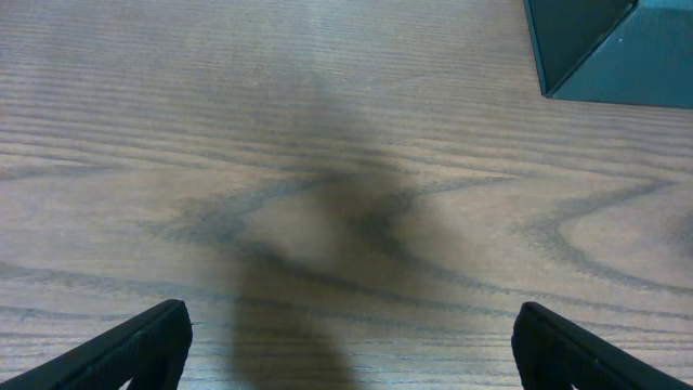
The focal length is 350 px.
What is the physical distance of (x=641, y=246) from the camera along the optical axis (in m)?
0.221

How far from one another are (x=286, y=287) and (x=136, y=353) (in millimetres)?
121

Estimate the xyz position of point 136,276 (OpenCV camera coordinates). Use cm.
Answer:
(-11.6, 4.4, 19.1)

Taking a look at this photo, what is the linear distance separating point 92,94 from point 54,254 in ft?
0.344

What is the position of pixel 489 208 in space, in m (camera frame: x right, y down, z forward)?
(0.089, 0.008, 0.222)

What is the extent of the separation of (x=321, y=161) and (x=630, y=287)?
204 mm

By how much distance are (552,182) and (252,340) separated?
0.689ft

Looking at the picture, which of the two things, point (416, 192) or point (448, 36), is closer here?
point (416, 192)

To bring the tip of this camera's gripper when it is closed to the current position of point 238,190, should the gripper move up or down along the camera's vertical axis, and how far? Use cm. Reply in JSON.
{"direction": "up", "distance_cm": 3.7}

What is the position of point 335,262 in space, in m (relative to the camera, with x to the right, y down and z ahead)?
(-0.008, 0.038, 0.202)

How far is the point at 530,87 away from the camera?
0.850ft

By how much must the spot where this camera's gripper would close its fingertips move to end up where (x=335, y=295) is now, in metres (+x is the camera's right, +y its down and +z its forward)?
(-0.007, 0.022, 0.101)

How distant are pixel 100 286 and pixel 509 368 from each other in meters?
0.226

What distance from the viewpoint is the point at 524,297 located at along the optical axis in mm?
204

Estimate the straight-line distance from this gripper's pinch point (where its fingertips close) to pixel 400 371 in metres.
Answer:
0.111

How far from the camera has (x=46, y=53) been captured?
9.28 inches

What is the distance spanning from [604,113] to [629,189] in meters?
0.060

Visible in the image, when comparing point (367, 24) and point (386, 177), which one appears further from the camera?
point (367, 24)

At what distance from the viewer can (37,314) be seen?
0.592ft

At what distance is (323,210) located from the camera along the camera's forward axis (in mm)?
213

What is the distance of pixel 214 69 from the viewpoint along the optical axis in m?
0.242

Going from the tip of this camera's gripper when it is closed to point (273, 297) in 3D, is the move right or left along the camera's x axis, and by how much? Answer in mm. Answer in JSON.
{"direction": "left", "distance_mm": 41}

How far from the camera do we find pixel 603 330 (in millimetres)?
201

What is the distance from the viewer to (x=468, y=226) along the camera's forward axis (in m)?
0.217

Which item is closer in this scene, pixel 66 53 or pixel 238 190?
pixel 238 190
